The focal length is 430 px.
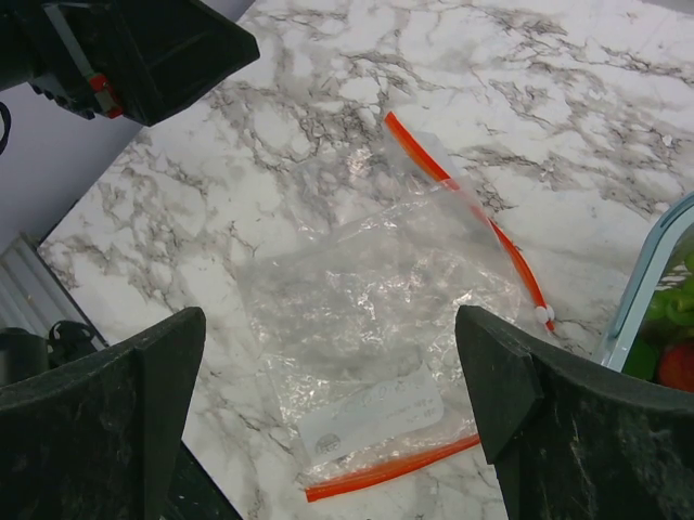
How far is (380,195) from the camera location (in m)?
0.488

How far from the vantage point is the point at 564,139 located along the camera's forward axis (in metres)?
0.447

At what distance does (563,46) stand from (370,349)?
405 mm

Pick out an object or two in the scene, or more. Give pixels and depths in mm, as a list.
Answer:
- white label (374, 417): 414 mm
- bag (369, 314): 448 mm
- zipper (518, 260): 418 mm

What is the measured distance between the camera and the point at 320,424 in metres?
0.426

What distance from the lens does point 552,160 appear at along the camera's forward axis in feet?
1.455

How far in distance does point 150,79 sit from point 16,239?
612 millimetres

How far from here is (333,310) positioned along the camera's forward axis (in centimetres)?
46.1

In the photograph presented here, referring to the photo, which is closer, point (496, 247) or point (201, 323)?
point (201, 323)

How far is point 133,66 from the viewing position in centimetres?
18.2

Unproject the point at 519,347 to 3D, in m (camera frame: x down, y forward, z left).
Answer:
(0.021, 0.102, -0.041)

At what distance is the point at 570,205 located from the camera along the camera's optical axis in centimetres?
42.4

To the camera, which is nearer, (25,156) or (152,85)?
(152,85)

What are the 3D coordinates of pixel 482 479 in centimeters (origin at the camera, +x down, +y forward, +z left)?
(19.2, 37.3, -11.7)

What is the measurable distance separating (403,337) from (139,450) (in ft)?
1.143

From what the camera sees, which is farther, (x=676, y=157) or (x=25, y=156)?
(x=25, y=156)

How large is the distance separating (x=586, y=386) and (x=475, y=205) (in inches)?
15.57

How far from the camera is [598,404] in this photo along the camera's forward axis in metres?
0.068
